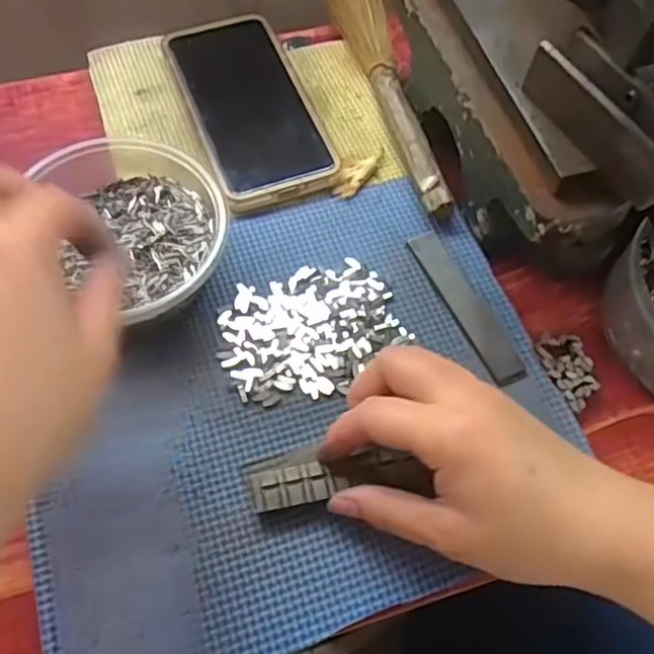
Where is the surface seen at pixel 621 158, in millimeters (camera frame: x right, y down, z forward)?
(135, -77, 302)

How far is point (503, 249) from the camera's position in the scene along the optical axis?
1.314ft

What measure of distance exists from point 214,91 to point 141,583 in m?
0.298

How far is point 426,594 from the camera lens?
0.288 m

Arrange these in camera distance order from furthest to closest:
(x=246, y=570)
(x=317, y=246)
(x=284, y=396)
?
(x=317, y=246), (x=284, y=396), (x=246, y=570)

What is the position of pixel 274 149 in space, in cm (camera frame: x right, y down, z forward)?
(-3.2, -10.8, 39.4)

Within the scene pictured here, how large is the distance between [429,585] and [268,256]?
19.8 cm

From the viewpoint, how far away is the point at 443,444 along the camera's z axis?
0.835 feet

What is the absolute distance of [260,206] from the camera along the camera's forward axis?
1.283ft

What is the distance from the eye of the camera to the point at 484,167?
35.7cm

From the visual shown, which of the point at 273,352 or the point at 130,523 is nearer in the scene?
the point at 130,523

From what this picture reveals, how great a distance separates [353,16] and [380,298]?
0.229 m

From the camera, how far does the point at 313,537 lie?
29.7 cm

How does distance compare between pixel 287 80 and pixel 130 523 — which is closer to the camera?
pixel 130 523

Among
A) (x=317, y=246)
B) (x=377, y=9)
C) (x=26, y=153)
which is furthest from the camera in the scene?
(x=377, y=9)

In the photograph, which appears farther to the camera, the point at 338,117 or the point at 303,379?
the point at 338,117

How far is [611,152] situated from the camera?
1.000ft

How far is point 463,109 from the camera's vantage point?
364 mm

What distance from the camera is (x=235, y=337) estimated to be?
345 millimetres

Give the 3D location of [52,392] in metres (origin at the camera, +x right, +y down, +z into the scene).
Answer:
(-0.090, 0.021, 0.205)

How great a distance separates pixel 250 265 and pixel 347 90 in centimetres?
16.1

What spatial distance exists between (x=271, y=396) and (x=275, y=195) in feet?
0.427

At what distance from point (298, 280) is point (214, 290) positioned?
4.8 centimetres
